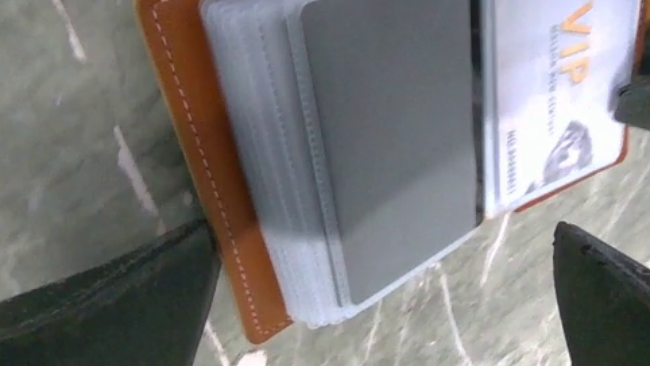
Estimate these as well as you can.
Counting only the direction the gripper points, the grey credit card seen at (386, 31) is ahead of the jaw tips by 3 cm.
Compared with the jaws, the card holder seen at (239, 189) is off to the left.
